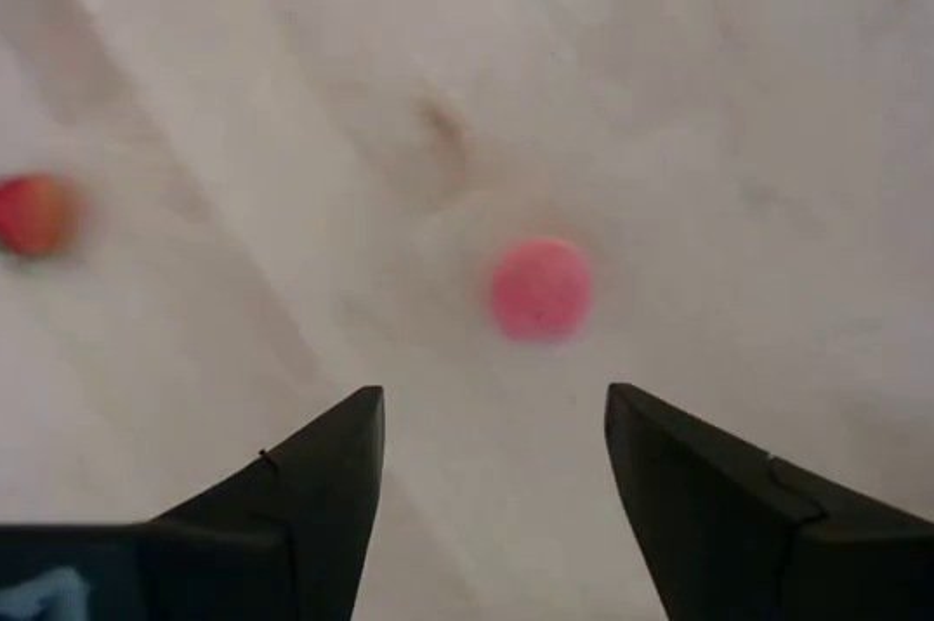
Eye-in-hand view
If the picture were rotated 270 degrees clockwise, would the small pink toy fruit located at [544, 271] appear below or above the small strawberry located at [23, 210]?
above
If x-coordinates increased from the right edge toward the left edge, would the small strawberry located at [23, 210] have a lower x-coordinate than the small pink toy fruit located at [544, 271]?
no
